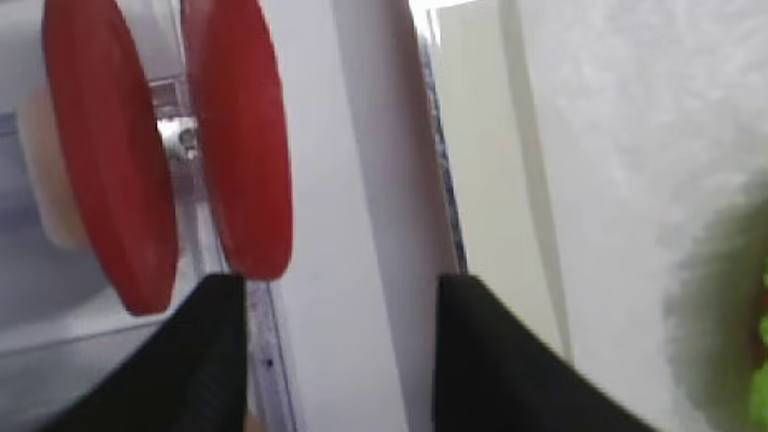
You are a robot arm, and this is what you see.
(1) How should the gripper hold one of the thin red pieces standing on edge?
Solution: Grip it lightly across its flat faces so it doesn't get crushed or slip.
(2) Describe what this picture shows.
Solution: Two dark gripper fingers reach in from the bottom edge over a pale work area, with two thin red slices standing upright at the left and something green at the right edge.
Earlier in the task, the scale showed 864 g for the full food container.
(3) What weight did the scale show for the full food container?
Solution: The scale showed 864 g.
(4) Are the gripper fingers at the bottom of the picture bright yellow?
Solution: No, they're black.
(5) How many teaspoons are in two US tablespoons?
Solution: Six teaspoons.
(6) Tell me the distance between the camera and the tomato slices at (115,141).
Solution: From the lens, the tomato slices at (115,141) are about 18.2 centimeters away.
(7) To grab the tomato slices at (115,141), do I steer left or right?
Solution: In this image, the tomato slices at (115,141) sit on the gripper's left.
